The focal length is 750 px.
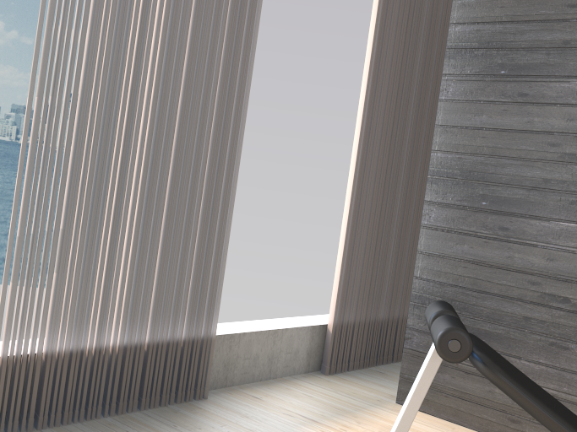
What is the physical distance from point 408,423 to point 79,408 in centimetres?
146

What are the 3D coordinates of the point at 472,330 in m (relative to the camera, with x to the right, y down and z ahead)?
(0.85, 0.53, 3.57)

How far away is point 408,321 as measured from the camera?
3.78 metres

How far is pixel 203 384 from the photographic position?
3349mm

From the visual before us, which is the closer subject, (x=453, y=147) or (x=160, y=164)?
(x=160, y=164)

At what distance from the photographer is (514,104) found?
11.5 feet

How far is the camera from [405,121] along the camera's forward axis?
14.5 ft

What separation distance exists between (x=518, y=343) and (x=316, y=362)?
3.80 feet

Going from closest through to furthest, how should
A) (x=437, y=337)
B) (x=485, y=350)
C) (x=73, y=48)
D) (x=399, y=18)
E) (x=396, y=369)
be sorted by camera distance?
(x=437, y=337)
(x=485, y=350)
(x=73, y=48)
(x=399, y=18)
(x=396, y=369)

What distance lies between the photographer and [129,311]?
117 inches

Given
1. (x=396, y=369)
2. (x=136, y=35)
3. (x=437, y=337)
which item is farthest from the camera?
(x=396, y=369)

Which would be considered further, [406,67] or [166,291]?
[406,67]

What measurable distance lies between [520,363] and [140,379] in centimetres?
167

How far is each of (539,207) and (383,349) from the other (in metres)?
1.52

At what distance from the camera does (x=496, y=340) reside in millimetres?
3503

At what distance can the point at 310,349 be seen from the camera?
4.11 metres

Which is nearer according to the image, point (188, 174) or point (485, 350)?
point (485, 350)

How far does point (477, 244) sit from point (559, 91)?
2.55 feet

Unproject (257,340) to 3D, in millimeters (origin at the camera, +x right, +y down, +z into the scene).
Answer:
(-157, 615, 3735)

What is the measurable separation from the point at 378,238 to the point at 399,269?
34cm

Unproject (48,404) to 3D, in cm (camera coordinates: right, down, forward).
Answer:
(-87, 69, 270)

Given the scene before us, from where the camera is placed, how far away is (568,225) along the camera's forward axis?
3.33 metres

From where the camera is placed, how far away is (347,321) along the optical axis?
4.24m
